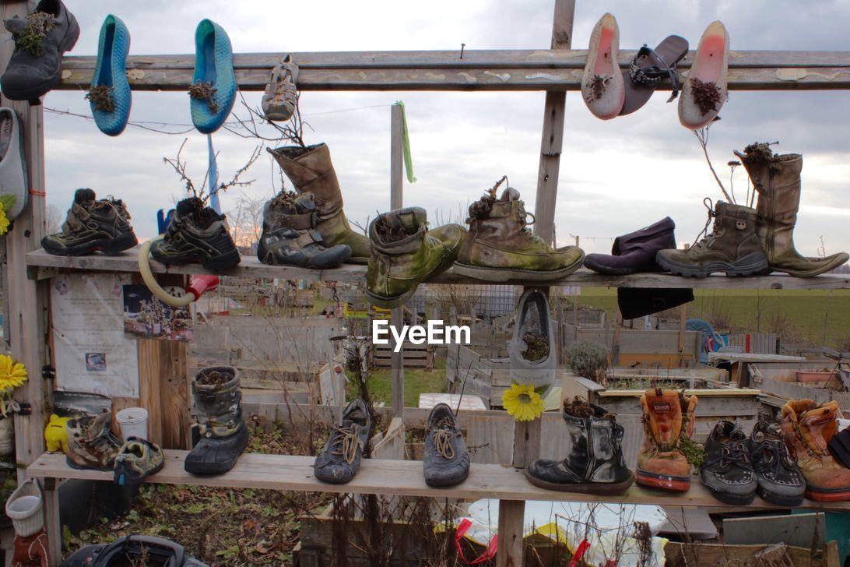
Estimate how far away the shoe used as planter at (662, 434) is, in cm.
241.4
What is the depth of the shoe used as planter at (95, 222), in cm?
244.5
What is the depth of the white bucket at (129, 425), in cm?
268.8
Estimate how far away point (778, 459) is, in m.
2.373
